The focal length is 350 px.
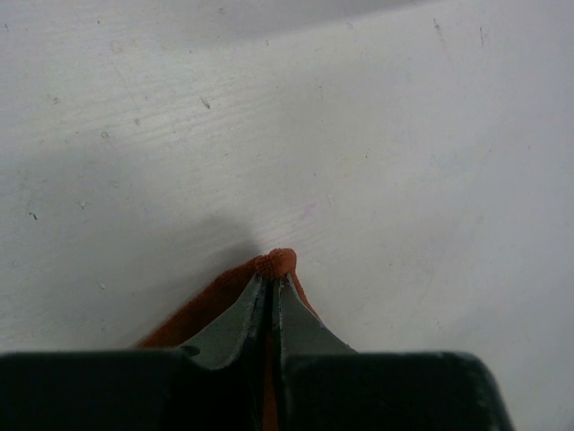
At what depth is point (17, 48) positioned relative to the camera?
122mm

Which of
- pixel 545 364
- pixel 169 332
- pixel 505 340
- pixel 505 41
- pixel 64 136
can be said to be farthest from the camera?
pixel 545 364

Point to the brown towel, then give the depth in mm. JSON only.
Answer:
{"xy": [280, 261], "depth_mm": 152}

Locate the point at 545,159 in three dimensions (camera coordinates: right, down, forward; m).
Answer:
(0.206, -0.048, 0.282)

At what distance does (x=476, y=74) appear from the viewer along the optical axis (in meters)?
0.232

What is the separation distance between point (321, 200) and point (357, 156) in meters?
0.033

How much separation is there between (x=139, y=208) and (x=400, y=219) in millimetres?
149

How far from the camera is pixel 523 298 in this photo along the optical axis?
0.962ft

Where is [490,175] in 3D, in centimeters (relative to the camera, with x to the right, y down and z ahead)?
(14.3, -3.1, 25.2)

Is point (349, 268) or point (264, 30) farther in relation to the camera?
point (349, 268)

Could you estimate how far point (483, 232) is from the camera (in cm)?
25.7

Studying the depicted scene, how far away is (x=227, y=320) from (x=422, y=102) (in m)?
0.183

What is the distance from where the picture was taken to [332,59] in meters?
0.181

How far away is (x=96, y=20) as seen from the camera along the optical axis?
0.433 feet

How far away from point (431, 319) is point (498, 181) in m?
0.113

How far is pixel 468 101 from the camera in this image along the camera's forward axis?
23.1cm

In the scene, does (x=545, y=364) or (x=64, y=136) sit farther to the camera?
(x=545, y=364)

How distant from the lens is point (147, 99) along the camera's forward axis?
5.65 inches
